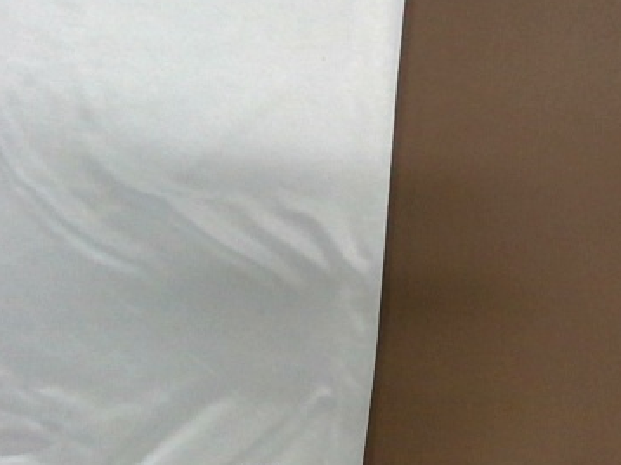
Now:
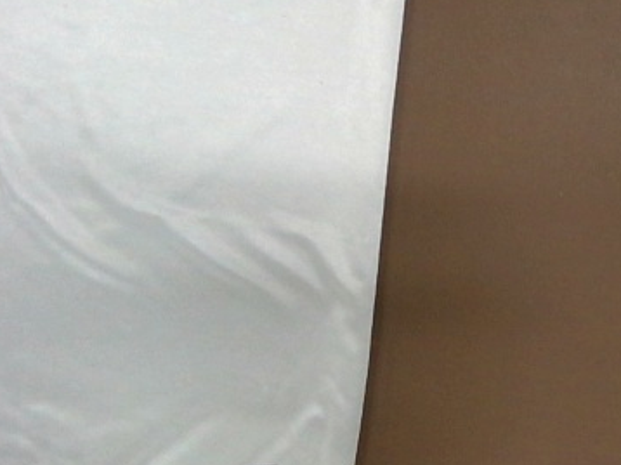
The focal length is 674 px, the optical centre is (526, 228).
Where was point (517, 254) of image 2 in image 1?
[526, 231]
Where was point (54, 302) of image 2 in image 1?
[60, 286]
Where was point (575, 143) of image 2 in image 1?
[583, 116]
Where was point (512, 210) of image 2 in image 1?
[520, 186]
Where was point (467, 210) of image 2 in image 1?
[474, 187]
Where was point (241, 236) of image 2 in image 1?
[246, 217]
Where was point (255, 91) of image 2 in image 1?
[257, 68]
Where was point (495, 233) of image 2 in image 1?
[503, 210]
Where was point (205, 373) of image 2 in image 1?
[213, 355]
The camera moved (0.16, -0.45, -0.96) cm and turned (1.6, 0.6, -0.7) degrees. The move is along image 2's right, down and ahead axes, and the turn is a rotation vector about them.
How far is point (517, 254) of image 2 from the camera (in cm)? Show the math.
Same point in image 1: (526, 231)
Lens distortion: small
With the camera's turn undone = (526, 231) rotated by (-1.6, -0.6, 0.7) degrees = (519, 250)
Disparity in y = 250 - 254 = -4 px, too small to triangulate
Depth by eye: about 59.1 cm
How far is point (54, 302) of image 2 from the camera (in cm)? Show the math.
Same point in image 1: (60, 286)
Lens distortion: too large to triangulate
Depth by eye: about 59.8 cm
